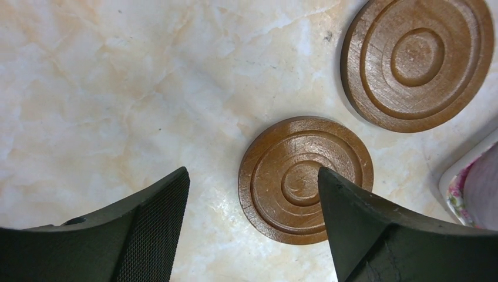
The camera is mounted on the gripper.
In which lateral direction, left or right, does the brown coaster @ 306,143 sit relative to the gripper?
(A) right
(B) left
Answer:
(A) right
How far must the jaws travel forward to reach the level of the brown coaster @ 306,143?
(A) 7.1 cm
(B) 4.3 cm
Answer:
(B) 4.3 cm
